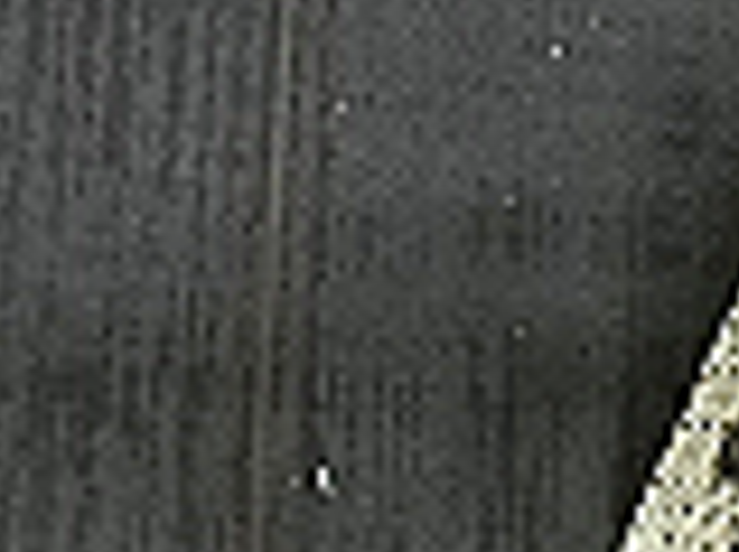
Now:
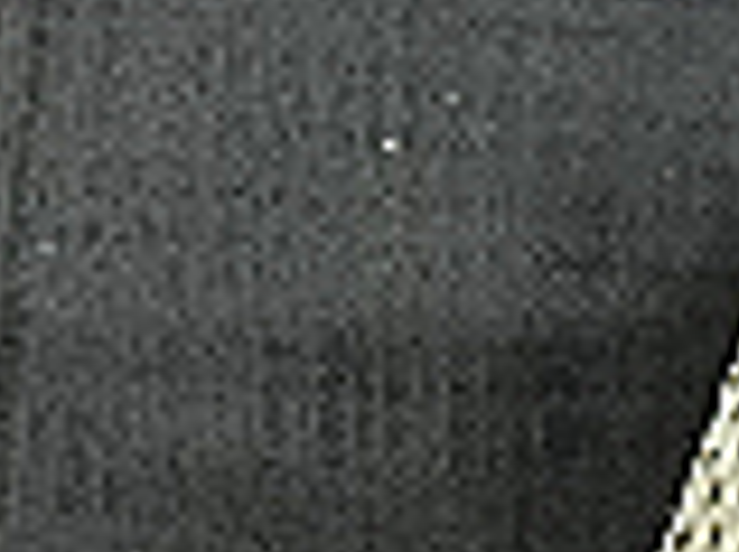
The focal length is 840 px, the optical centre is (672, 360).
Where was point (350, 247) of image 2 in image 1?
[528, 122]
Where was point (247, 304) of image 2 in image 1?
[464, 155]
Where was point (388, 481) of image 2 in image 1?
[550, 275]
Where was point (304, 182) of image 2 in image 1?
[499, 74]
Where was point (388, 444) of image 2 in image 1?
[551, 251]
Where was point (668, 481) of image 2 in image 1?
[725, 290]
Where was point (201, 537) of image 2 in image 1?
[437, 300]
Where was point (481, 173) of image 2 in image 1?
[616, 74]
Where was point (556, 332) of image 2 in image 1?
[659, 188]
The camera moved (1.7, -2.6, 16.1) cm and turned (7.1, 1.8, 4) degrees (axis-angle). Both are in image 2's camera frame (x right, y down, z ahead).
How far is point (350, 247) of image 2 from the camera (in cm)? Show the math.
In image 1: (528, 122)
Lens distortion: small
Corrected for the turn = (528, 122) rotated by (-7.1, -1.8, -4) degrees = (492, 241)
Parallax in x = 492 − 350 = 142 px
Pixels from centre = 492 − 672 = -180 px
Depth = (focal length × move right − pixels from centre × move ahead) / parallax = (840 × 1.7 − (-180) × 16.1) / 142 = (1428 − (-2898)) / 142 = 4326 / 142 = 30.5 cm
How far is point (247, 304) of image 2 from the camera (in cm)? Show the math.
In image 1: (464, 155)
Lens distortion: small
Corrected for the turn = (464, 155) rotated by (-7.1, -1.8, -4) degrees = (430, 277)
Parallax in x = 430 − 247 = 183 px
Pixels from centre = 430 − 672 = -242 px
Depth = (focal length × move right − pixels from centre × move ahead) / parallax = (840 × 1.7 − (-242) × 16.1) / 183 = (1428 − (-3896.2)) / 183 = 5324.2 / 183 = 29.1 cm
